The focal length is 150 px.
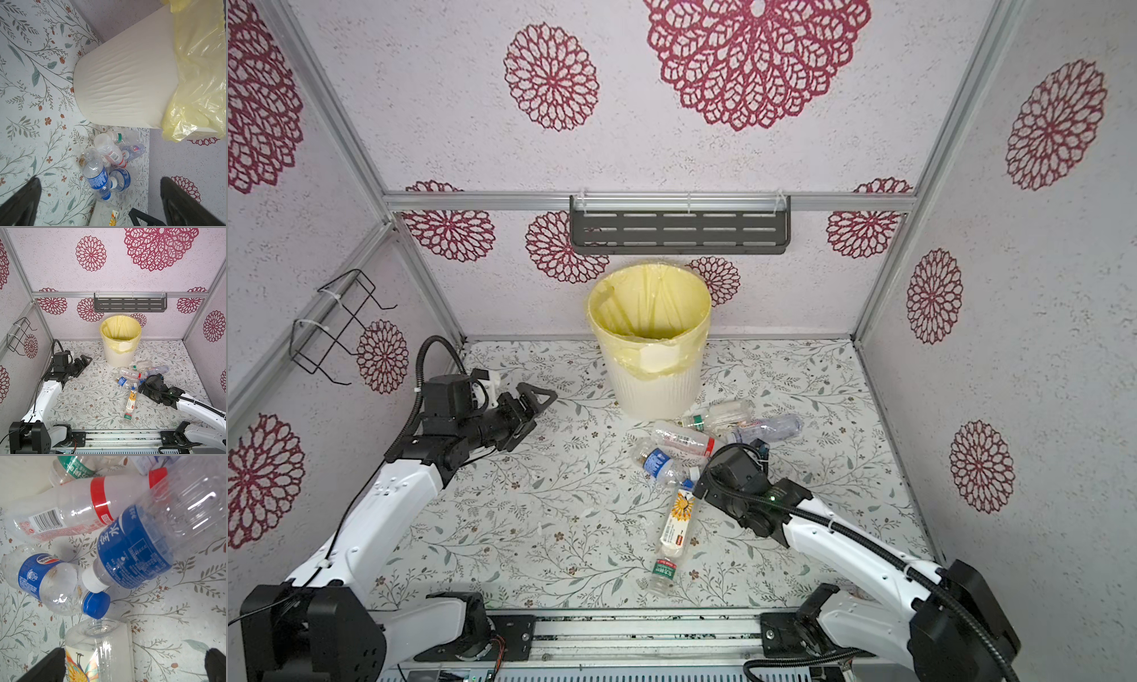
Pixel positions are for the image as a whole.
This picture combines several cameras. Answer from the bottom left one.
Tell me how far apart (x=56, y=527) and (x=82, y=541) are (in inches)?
1.92

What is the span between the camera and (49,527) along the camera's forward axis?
0.620 feet

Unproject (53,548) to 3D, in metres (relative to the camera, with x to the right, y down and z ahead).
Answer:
(-0.095, -0.031, 0.263)

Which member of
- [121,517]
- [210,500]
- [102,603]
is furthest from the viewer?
[102,603]

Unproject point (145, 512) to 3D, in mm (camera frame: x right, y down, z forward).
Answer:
(25, -40, 111)

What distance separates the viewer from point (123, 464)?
187mm

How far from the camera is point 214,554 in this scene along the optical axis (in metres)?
0.13

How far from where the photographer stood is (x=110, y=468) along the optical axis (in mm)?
198

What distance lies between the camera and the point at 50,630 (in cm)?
27.2

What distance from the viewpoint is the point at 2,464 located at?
204 millimetres

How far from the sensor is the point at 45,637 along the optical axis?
279mm

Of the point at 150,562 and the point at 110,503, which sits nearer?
the point at 150,562

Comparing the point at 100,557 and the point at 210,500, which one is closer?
the point at 210,500

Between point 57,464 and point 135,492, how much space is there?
0.11m

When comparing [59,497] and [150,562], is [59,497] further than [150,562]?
Yes

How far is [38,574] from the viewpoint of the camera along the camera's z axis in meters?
0.19

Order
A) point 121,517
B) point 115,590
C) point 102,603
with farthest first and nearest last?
point 115,590 → point 102,603 → point 121,517

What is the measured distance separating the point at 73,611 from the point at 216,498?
17.3cm

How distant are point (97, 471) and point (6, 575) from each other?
175 mm

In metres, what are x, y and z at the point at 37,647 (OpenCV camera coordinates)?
(-0.136, 0.136, 0.294)

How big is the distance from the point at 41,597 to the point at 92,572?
75mm

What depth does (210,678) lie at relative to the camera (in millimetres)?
80

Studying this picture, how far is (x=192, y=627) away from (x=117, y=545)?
11.3 centimetres
